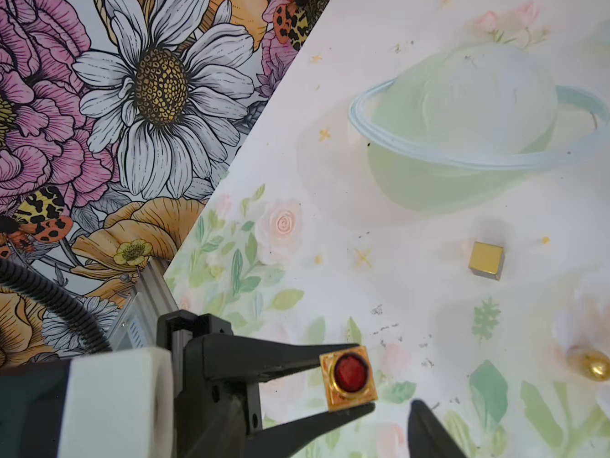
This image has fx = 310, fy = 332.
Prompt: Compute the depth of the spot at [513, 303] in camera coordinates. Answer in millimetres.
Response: 265

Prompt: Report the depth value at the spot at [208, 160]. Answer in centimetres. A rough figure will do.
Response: 60

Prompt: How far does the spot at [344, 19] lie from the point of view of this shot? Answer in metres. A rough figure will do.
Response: 0.48

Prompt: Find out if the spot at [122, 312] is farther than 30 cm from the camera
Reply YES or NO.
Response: YES

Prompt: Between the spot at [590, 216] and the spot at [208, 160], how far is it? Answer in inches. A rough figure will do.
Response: 22

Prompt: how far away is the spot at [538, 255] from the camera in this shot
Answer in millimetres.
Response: 263

